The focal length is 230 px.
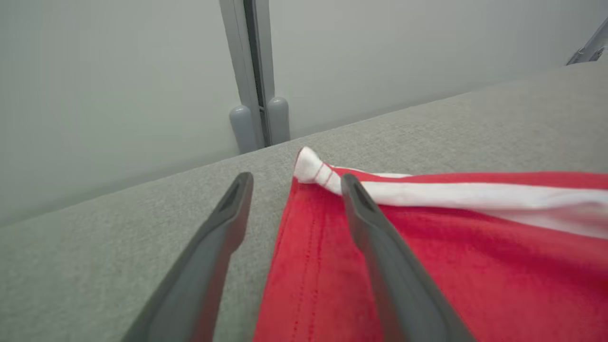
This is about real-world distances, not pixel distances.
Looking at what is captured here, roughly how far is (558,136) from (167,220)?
0.887ft

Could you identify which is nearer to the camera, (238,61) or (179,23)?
(179,23)

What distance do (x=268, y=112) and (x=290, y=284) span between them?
377mm

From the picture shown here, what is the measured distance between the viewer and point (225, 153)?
0.459 meters

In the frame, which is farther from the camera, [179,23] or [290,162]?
[179,23]

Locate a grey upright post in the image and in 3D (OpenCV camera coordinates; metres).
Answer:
(265, 66), at (-0.060, -0.159, 0.374)

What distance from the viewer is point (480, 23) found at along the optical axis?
0.452 meters

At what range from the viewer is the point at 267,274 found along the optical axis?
0.331ft

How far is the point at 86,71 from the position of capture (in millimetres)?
281

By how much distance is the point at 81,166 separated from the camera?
36.6 centimetres

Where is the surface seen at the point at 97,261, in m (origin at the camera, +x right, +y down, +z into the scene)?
(-0.099, 0.047, 0.108)

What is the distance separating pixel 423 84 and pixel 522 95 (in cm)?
33.8

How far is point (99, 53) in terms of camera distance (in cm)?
27.3

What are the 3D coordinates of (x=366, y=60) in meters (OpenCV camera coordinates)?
(0.118, -0.192, 0.427)

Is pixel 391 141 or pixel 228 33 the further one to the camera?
pixel 228 33

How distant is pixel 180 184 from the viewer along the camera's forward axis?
0.144 meters

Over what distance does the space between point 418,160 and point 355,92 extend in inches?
14.08

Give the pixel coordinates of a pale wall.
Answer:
(118,71)

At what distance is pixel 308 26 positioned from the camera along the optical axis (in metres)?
0.347
